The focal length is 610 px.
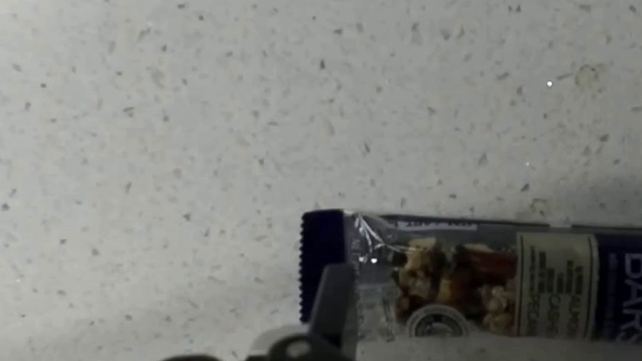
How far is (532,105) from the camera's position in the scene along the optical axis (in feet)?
0.60

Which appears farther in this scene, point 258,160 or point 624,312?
point 258,160

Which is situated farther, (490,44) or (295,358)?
(490,44)

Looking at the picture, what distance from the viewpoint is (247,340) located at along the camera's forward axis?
217 millimetres

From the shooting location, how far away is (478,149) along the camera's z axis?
188mm

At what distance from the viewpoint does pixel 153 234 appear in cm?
21.6

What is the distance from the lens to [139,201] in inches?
8.44

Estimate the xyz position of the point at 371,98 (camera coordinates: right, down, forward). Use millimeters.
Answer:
(16, -26, 192)

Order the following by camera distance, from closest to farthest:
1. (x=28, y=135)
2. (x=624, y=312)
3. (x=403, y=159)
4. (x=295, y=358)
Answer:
(x=295, y=358) < (x=624, y=312) < (x=403, y=159) < (x=28, y=135)

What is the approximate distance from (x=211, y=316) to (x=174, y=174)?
51 mm

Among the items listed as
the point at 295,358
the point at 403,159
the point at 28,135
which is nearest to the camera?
the point at 295,358

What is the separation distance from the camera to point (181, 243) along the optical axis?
0.704 ft

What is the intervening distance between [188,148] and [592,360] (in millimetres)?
152

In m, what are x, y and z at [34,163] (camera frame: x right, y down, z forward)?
(-0.094, -0.005, 0.219)

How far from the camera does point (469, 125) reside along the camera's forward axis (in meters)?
0.19

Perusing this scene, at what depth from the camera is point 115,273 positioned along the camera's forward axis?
22.2cm

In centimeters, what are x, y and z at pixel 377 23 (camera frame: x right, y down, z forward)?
(1.8, -4.7, 18.7)

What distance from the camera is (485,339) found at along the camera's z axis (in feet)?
0.66

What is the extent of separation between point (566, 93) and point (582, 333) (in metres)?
0.07

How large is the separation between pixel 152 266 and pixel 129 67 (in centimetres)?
6.7

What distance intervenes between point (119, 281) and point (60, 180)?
39mm

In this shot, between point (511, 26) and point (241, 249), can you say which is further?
point (241, 249)
